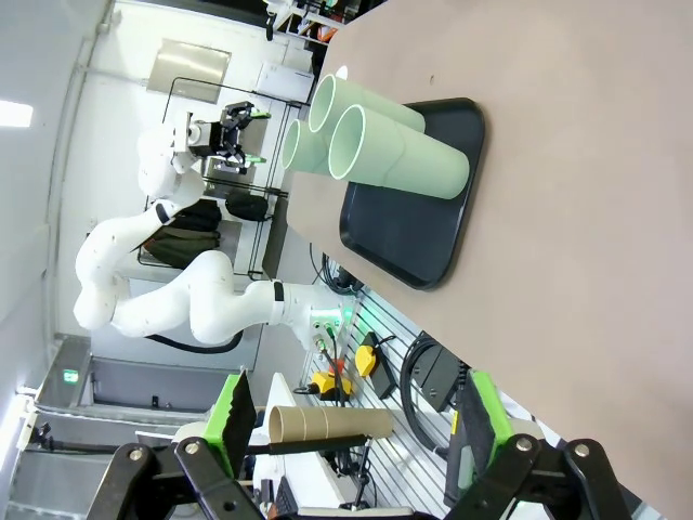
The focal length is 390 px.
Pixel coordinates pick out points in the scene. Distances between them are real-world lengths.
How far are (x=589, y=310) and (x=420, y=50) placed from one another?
0.510 metres

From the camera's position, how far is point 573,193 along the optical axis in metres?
0.329

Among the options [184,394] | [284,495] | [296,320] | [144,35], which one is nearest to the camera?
[296,320]

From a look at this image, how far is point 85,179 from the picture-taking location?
141.95 inches

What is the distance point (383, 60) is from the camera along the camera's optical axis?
0.707m

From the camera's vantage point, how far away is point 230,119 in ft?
2.424

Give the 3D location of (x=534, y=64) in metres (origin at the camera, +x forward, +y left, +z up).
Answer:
(0.374, -0.217, 0.240)

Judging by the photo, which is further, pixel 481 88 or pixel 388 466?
pixel 388 466

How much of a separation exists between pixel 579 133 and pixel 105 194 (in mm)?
4556

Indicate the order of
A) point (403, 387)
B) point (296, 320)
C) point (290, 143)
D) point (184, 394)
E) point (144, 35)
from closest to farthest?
point (290, 143)
point (403, 387)
point (296, 320)
point (144, 35)
point (184, 394)

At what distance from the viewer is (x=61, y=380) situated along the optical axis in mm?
3636

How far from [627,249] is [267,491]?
1342 mm

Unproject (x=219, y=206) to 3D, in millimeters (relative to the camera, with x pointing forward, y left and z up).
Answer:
(4147, 1410, 721)

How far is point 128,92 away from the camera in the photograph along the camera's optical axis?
11.437ft

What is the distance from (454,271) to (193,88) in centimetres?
419.6

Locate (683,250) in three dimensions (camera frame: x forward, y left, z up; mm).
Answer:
(224, -263, 16)

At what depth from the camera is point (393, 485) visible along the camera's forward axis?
74.0 cm

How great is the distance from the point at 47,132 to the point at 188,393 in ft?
12.257

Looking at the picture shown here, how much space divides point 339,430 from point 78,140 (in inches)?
172.19

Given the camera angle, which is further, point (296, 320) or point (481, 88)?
point (296, 320)

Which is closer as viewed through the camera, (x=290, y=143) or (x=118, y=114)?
(x=290, y=143)

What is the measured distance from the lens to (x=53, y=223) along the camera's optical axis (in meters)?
3.500

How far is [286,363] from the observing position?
3722mm
